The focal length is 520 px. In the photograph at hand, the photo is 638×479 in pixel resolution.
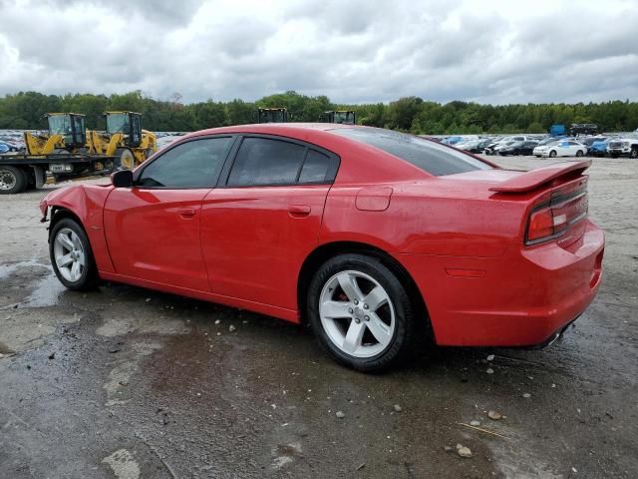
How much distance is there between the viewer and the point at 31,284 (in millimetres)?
5305

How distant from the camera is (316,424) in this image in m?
2.68

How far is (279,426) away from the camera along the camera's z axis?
8.77ft

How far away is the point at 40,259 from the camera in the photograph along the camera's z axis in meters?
6.44

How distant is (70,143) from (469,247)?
22146mm

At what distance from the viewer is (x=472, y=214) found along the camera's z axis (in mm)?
2684

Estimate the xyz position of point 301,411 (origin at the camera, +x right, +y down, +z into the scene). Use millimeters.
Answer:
(-94, 923, 2805)

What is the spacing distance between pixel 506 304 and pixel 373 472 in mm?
1062

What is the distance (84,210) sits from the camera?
4.64m

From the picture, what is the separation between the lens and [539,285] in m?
2.61

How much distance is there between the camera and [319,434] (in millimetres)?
2588

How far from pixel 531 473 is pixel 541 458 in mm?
135

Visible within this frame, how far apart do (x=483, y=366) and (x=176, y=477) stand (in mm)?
1955

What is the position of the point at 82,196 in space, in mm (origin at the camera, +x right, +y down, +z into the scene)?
(-2131, -390, 4703)

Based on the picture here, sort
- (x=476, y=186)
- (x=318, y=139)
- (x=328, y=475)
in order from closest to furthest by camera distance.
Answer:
(x=328, y=475) < (x=476, y=186) < (x=318, y=139)

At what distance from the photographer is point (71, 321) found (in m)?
4.22

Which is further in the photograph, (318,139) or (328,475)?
(318,139)

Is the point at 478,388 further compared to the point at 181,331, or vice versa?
the point at 181,331

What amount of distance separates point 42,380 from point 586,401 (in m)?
3.18

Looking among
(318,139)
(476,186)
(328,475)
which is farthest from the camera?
(318,139)

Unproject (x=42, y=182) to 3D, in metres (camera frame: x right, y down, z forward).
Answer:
(-8.83, -1.83, 16.67)

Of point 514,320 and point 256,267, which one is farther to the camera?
point 256,267

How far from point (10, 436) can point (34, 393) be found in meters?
0.45
